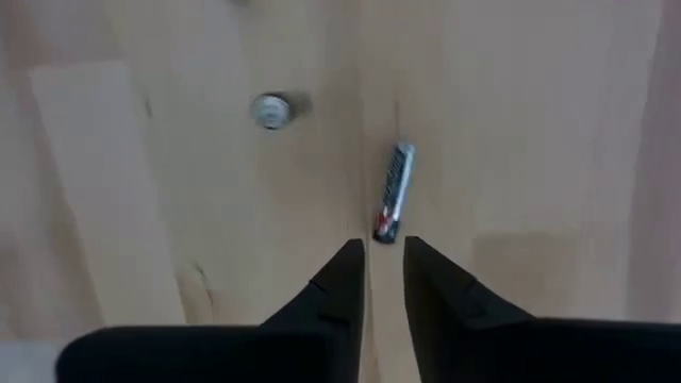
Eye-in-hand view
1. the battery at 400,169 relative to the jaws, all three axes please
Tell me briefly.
Should be 13 mm to the right, 16 mm up and 39 mm forward.
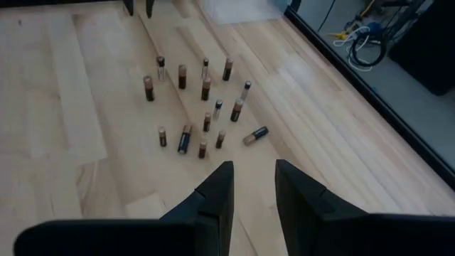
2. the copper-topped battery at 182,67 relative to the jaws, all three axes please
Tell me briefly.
Should be 92 mm to the left, 16 mm up and 313 mm forward.
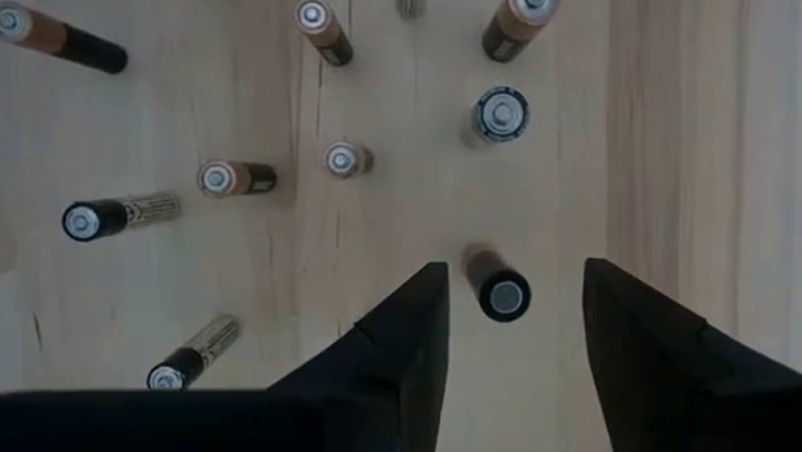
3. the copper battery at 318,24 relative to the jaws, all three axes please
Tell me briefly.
Should be 46 mm to the left, 51 mm up and 43 mm forward.
